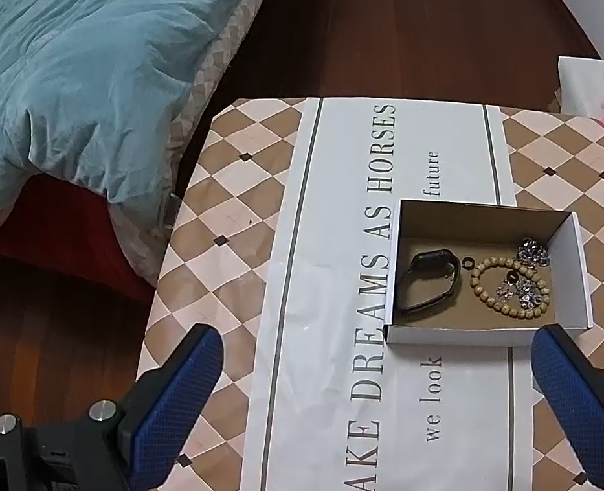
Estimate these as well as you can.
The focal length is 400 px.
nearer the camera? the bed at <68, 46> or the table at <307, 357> The table
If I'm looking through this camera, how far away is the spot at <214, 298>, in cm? 41.5 centimeters
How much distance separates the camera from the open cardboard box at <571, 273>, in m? 0.310 meters
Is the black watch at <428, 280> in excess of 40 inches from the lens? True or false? False
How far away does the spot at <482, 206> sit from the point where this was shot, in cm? 33.6 centimeters
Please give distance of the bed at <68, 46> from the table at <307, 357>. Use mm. 503 millimeters
